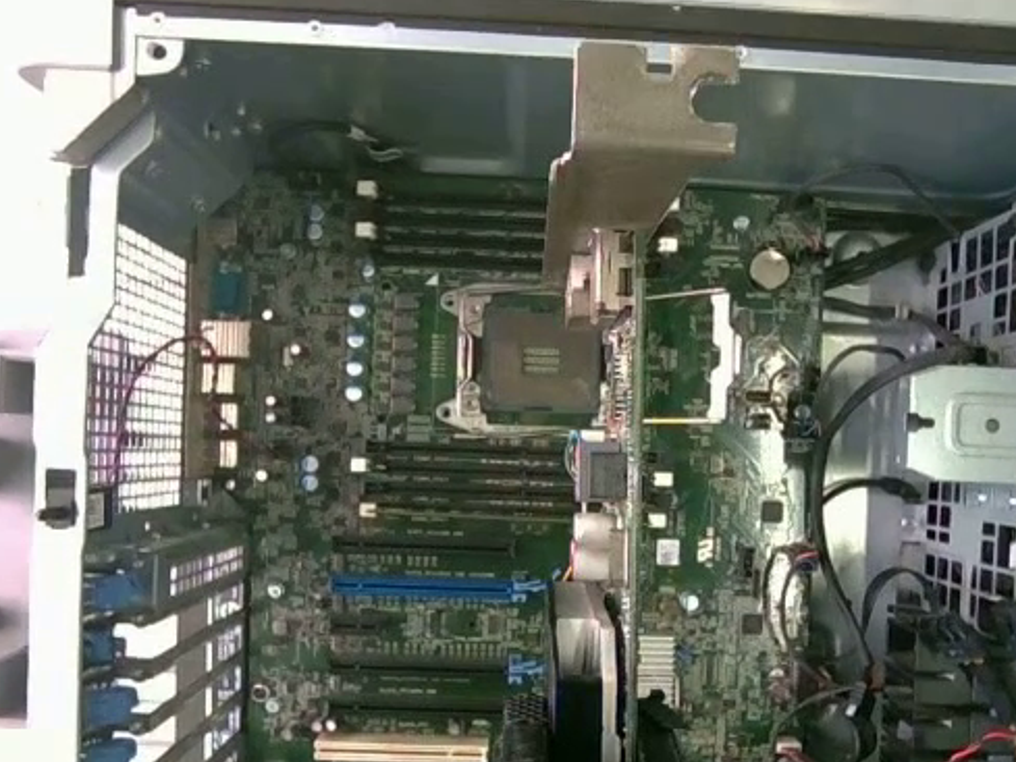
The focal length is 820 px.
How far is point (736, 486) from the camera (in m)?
0.416
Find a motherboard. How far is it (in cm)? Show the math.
Position in the image: (424, 432)
Edges: (230, 493), (797, 469)
Size in the image = √((797 - 230)² + (493 - 469)²) = 568 px
Physical size ≈ 28.6 cm
Depth = focal length · physical size / size in the image = 820 · 28.6 / 568 = 41.3 cm
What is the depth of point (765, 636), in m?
0.419
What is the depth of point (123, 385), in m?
0.305
